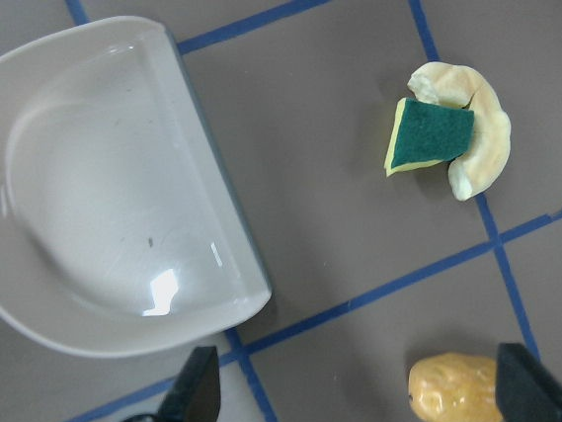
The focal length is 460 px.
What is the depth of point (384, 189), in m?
0.382
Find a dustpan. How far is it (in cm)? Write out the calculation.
Pixel: (109, 197)
Edges: (32, 41), (155, 351)
Apparent size = sqrt((155 - 32)^2 + (351 - 41)^2) = 334 px
True size: about 23.5 cm
Distance from the camera = focal length * true size / apparent size = 460 * 23.5 / 334 = 32.4 cm
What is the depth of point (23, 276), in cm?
33.8
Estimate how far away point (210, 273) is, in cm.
36.6
